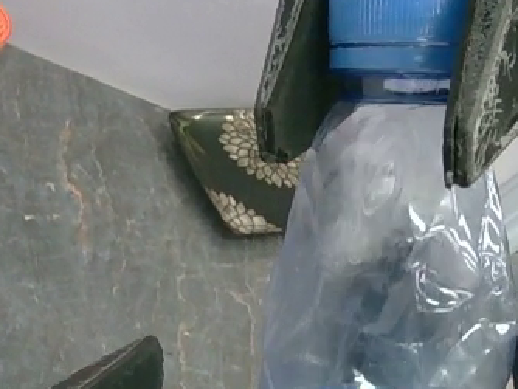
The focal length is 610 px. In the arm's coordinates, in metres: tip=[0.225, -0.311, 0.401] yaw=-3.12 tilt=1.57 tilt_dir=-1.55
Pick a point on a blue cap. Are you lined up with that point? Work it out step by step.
Blue cap: pixel (396, 22)
Going straight down, the gripper lands at: (334, 339)
Offset right in the image ≈ -0.015 m (measured parallel to the ground, though from here the point appears right of the landing spot)
Offset up in the image ≈ 0.031 m
Image right, in the arm's axes = (cos(yaw), sin(yaw)) = (cos(-3.12), sin(-3.12)) = (-1.000, -0.022)
Image up, in the arm's axes = (-sin(yaw), cos(yaw)) = (0.022, -1.000)
Move = offset right × image right + offset up × image up = -0.015 × (-1.000, -0.022) + 0.031 × (0.022, -1.000) = (0.016, -0.031) m
Goal = tip + move = (0.225, -0.311) + (0.016, -0.031) = (0.241, -0.342) m
Length of the move = √(0.016² + (-0.031)²) = 0.035 m
Lined up (within 0.02 m)? 0.035 ≥ 0.02, so no
